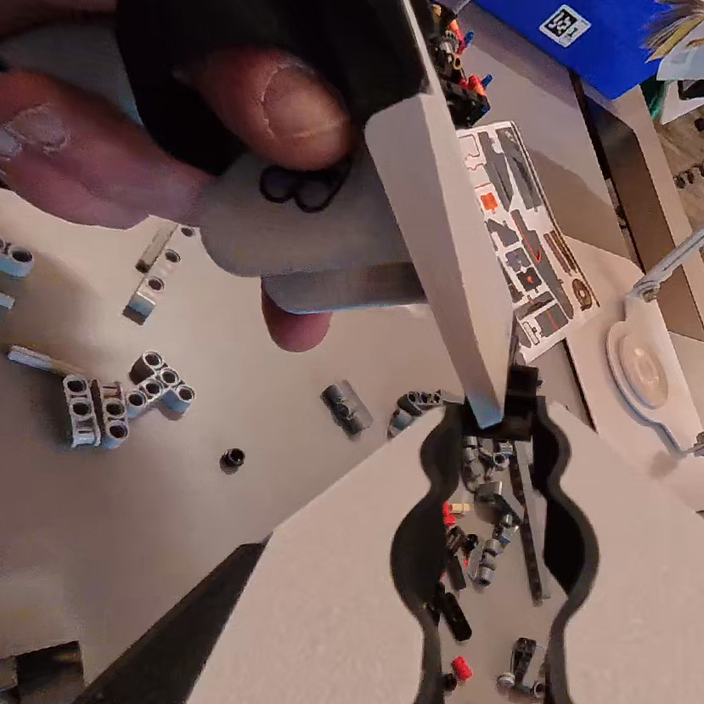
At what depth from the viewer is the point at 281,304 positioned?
192mm

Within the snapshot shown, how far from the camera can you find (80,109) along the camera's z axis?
0.604 feet

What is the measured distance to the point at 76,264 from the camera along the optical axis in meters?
0.281

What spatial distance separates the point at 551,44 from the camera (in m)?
0.652

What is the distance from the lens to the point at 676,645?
2.65 inches

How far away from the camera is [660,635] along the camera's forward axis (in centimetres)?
6.9

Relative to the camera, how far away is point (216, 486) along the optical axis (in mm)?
265
